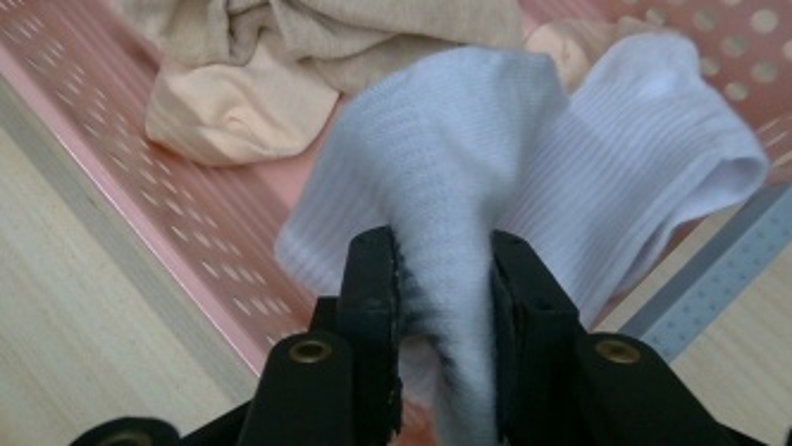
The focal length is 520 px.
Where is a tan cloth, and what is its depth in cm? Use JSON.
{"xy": [363, 10], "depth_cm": 20.9}
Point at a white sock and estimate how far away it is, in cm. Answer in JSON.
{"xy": [421, 165], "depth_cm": 10.2}
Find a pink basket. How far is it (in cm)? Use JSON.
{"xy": [786, 15], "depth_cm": 17.5}
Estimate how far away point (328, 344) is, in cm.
7.3
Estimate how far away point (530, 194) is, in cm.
18.2
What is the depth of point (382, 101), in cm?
10.9
